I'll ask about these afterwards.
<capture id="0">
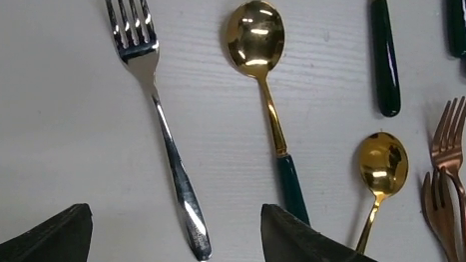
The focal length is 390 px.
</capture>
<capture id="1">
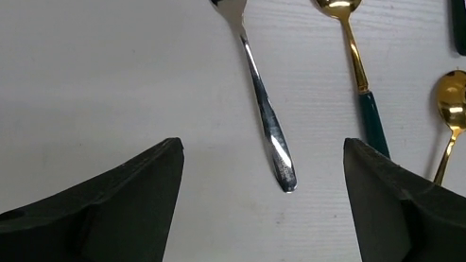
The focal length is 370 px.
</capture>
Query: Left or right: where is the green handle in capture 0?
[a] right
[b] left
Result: a
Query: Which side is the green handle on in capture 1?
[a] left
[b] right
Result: b
